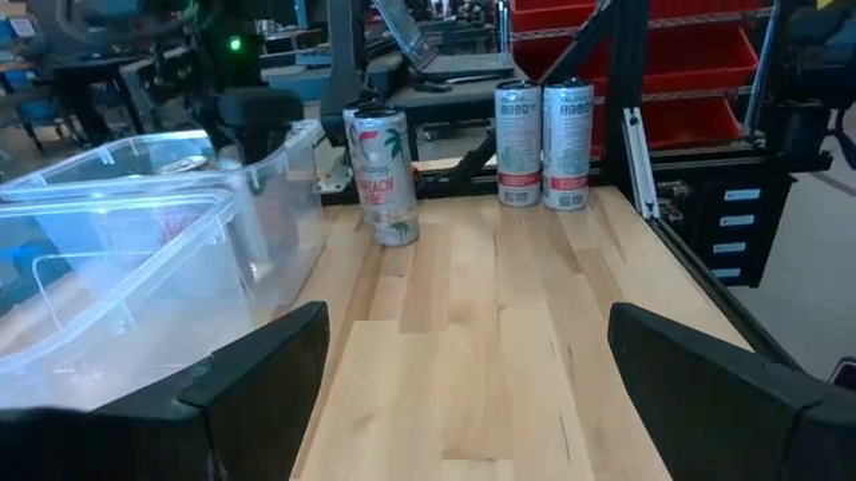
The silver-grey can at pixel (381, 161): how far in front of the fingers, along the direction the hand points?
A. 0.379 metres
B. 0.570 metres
A.
